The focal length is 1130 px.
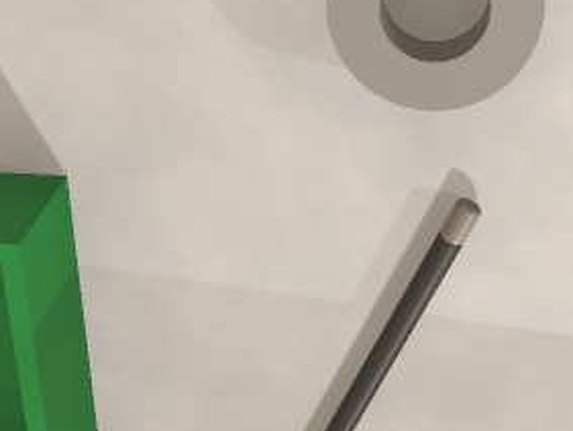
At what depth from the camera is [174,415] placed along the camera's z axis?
0.426m

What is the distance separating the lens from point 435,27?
0.344 meters

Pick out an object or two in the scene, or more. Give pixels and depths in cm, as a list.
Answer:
- pen (392, 340): 38.7 cm

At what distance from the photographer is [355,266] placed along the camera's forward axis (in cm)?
38.6

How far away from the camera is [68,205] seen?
387mm
